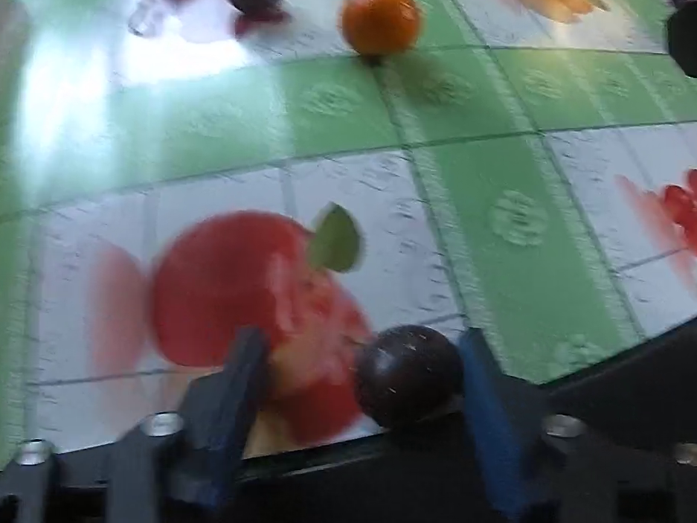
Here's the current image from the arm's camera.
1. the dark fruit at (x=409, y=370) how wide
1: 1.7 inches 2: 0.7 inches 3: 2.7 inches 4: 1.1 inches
4
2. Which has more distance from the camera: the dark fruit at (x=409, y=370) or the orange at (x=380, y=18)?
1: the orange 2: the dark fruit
1
